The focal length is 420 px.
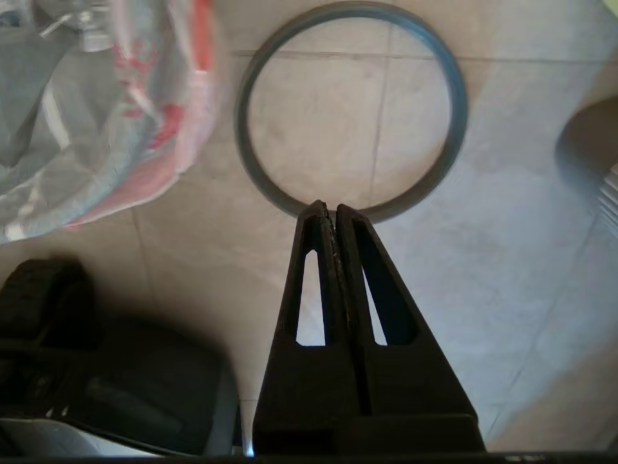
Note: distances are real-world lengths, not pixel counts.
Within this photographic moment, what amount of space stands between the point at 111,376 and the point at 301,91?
0.369 metres

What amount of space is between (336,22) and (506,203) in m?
0.314

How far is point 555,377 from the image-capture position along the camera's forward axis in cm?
75.0

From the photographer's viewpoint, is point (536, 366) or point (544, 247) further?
point (536, 366)

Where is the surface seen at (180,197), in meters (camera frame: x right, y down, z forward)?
(-0.167, -0.045, 0.533)

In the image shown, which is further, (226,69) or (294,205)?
(294,205)

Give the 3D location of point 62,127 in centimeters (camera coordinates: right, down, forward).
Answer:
(-16.4, -6.9, 27.0)

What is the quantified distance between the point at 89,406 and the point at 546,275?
2.001 ft

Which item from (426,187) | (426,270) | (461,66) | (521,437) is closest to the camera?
(461,66)

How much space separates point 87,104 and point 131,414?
32.2cm

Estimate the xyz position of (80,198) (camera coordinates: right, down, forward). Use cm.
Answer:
(-12.6, -1.9, 22.5)

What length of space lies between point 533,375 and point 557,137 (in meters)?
0.461

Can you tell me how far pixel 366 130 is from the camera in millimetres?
485

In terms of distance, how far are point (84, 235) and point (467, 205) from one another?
1.696 feet

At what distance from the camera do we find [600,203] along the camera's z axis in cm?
43.5

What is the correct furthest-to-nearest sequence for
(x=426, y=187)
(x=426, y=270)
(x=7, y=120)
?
(x=426, y=270) > (x=426, y=187) > (x=7, y=120)

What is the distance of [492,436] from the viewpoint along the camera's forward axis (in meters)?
0.857

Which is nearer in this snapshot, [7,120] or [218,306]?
[7,120]

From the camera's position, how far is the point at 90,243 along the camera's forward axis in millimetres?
568

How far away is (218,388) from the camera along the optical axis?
60.5 centimetres

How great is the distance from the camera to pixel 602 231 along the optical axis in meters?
0.569

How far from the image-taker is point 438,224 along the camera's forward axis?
56.2 cm

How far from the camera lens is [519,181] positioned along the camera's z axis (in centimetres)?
52.5
